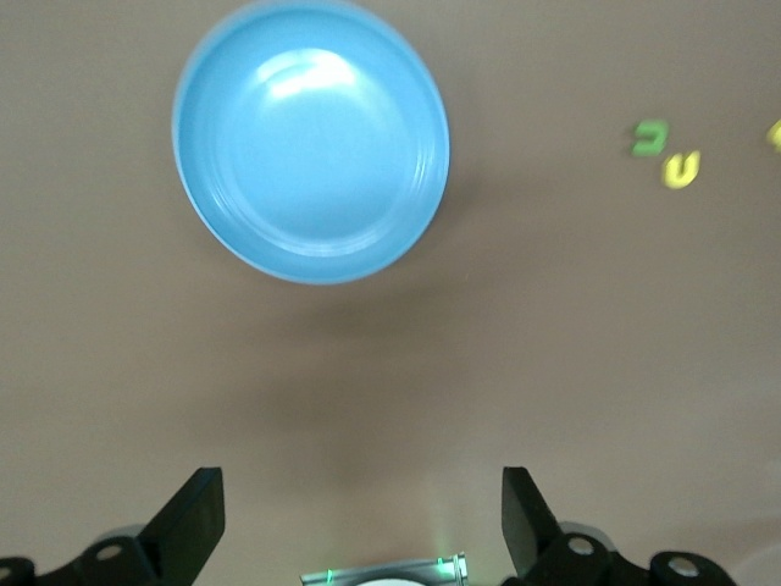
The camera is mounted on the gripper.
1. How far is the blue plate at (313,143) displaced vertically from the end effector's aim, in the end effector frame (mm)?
162 mm up
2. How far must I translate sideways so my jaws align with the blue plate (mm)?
52 mm to the left
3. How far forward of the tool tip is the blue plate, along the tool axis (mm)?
roughly 210 mm
